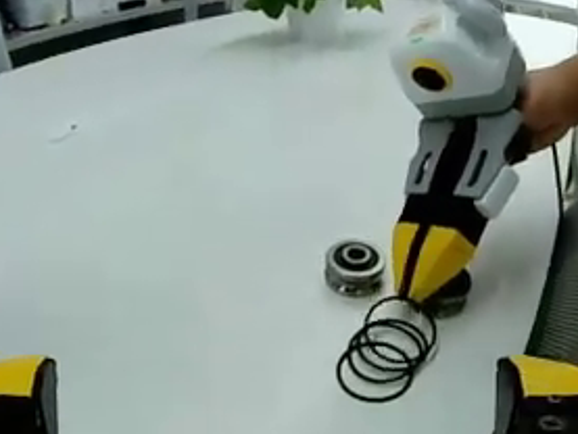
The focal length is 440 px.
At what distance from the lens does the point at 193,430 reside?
0.213 m

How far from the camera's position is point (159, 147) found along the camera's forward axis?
1.683ft

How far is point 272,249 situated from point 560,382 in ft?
0.879

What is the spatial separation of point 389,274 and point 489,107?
0.136m

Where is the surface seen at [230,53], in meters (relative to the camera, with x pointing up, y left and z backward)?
(0.359, 0.131, -0.921)

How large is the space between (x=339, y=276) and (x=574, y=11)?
4153mm

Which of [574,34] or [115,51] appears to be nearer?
[115,51]

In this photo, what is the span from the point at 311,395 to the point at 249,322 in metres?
0.069

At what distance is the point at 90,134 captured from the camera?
1.840 ft

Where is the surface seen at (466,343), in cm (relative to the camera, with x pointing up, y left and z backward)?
(-8.1, -10.9, -25.4)

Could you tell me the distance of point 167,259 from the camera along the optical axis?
1.099 ft

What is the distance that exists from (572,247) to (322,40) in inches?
32.00

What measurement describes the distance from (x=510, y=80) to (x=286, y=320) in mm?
207

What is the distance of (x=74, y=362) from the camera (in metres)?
0.249

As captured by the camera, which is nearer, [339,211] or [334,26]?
[339,211]

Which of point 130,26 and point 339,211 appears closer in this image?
point 339,211

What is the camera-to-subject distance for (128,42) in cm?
114.3

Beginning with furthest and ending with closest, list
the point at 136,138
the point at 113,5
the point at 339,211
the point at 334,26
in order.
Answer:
the point at 113,5
the point at 334,26
the point at 136,138
the point at 339,211

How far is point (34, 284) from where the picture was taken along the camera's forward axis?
30.7 cm

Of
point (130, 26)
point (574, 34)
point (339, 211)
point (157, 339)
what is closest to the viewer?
point (157, 339)

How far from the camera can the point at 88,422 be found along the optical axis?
8.35 inches

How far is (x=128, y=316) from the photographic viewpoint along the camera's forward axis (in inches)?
11.23

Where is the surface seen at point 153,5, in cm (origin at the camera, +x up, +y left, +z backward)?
(127.6, 84.5, -239.3)
